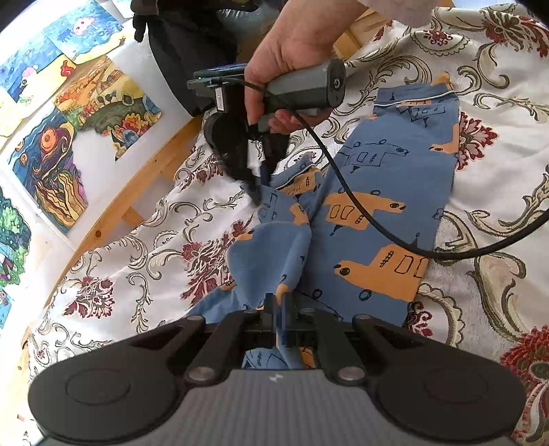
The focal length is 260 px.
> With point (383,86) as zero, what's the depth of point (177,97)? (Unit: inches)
approximately 12.5 in
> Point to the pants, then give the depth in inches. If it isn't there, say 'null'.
(377,192), 9.3 in
